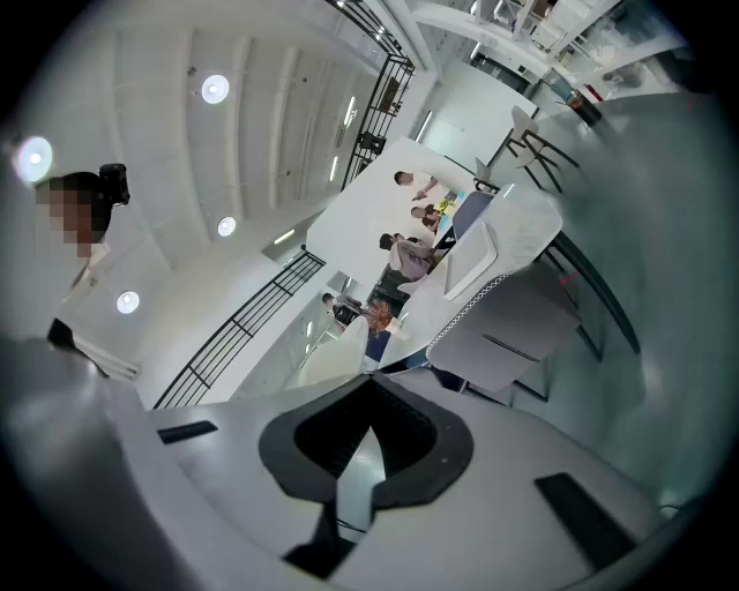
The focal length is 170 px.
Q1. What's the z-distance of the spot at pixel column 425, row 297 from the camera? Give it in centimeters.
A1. 98.8 centimeters

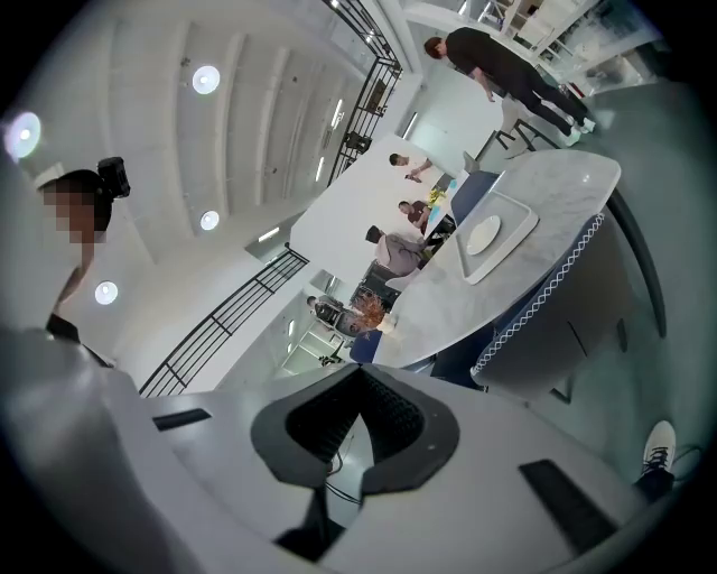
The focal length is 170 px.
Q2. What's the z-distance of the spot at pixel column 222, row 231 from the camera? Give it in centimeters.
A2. 441.2 centimeters

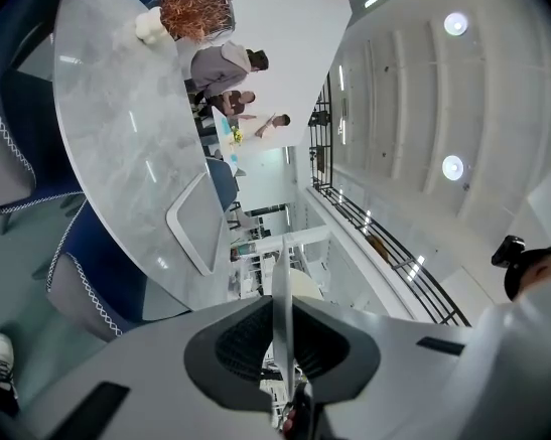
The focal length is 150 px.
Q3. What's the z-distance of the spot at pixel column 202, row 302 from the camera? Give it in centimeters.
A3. 41.6 centimeters

